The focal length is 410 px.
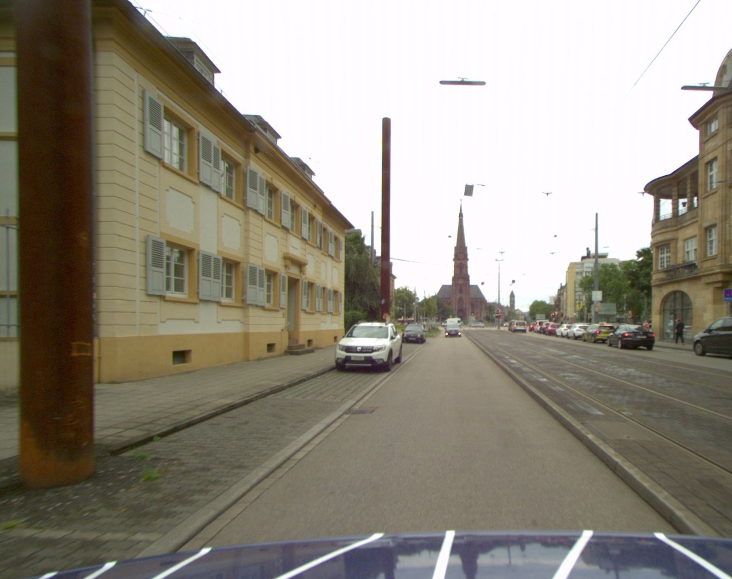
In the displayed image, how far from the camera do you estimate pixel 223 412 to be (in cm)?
755

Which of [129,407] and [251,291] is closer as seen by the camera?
[129,407]

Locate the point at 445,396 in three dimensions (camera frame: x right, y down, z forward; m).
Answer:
(1.85, 2.44, 8.94)

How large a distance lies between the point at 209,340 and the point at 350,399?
5.18m

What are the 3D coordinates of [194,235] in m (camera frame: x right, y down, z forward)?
(-4.33, -1.33, 12.17)

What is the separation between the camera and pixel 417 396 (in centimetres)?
912

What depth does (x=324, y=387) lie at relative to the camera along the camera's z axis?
1076 cm

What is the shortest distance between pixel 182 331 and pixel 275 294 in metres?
5.33

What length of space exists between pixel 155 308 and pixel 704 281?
28116 mm

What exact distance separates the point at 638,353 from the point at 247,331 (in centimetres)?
1742

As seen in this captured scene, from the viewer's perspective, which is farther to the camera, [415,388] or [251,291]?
[251,291]

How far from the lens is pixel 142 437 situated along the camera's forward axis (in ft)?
19.9

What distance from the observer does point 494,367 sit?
1342 cm

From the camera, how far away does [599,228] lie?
39308mm

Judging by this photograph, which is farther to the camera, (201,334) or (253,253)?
(253,253)

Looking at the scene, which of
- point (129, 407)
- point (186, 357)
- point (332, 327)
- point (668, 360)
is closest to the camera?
point (129, 407)

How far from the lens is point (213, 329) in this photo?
12.8m

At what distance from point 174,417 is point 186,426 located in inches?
24.2

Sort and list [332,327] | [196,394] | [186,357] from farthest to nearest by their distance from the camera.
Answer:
[332,327] → [186,357] → [196,394]

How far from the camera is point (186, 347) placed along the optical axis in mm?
11534

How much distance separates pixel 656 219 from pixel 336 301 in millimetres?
25066

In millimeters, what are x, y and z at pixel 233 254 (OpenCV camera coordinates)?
(-3888, -1009, 14017)

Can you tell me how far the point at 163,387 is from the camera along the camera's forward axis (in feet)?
32.5
